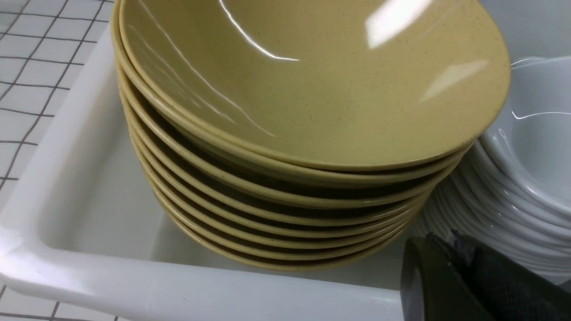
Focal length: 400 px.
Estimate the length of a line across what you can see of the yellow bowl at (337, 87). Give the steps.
Real size ≈ 18.4 cm
Edge pixels: (148, 85), (508, 85)
Size in the image = 508 - 148 = 360 px
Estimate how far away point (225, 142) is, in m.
0.175
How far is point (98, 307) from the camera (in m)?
0.192
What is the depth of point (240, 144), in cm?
17.5
